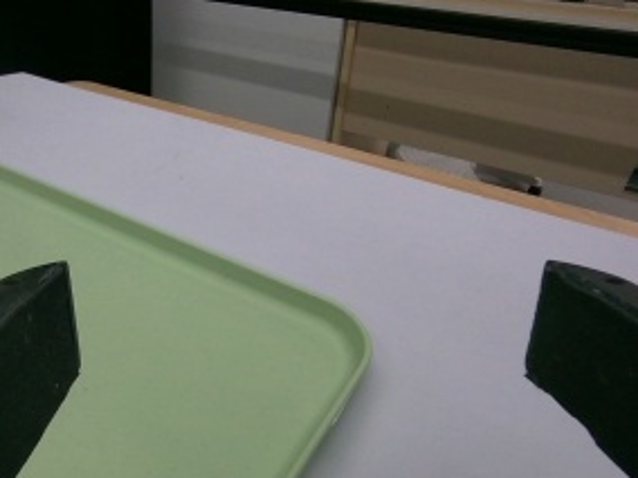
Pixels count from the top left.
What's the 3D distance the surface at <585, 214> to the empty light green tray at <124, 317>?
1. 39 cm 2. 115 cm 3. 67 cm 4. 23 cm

1

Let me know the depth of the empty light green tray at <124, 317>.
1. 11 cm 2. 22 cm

2

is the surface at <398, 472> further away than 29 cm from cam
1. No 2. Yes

1

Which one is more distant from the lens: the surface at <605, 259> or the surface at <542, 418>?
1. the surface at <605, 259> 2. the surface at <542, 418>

1

